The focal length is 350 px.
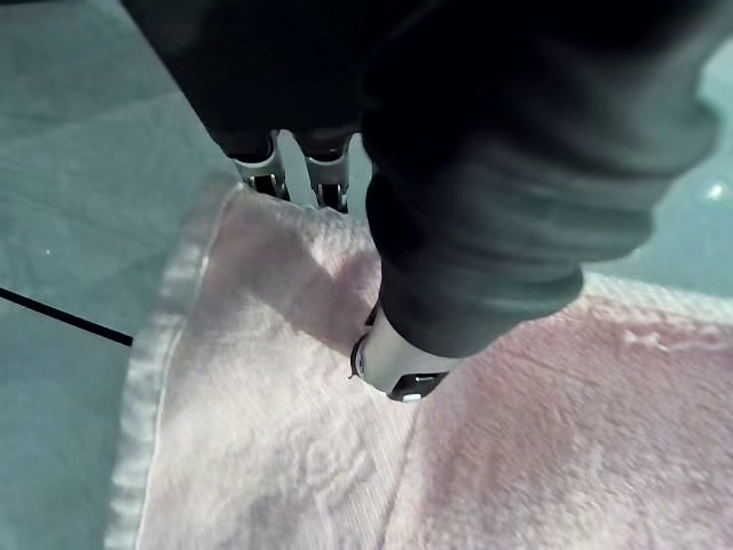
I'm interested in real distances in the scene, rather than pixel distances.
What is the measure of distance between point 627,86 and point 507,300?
3.6 centimetres

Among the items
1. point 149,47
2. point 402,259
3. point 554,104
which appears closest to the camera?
point 554,104

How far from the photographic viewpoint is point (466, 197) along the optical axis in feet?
0.174

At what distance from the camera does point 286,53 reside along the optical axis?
74 mm

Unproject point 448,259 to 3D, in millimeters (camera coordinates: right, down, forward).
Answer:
(14, -6, 65)

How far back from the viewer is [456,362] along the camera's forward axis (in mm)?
84

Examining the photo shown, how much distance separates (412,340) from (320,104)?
6.2 centimetres

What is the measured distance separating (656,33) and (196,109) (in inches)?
3.80

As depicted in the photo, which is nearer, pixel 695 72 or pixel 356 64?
pixel 695 72

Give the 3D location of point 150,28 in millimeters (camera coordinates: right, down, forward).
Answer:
(-44, -51, 67)

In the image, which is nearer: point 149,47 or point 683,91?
point 683,91

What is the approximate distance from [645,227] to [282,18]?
3.03 inches

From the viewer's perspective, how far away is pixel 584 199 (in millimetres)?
54

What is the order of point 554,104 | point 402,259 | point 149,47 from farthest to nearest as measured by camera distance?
point 149,47 > point 402,259 > point 554,104

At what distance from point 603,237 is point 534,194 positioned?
15 mm

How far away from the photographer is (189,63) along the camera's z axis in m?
0.075

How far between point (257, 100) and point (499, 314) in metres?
0.076

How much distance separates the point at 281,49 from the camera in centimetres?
7.3

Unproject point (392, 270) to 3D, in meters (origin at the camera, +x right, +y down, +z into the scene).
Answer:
(0.004, -0.004, 0.073)

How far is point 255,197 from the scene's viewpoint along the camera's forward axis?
0.164m

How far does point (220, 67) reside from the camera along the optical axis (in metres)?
0.075

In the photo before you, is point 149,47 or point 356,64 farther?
point 149,47

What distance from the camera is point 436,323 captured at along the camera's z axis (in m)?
0.075
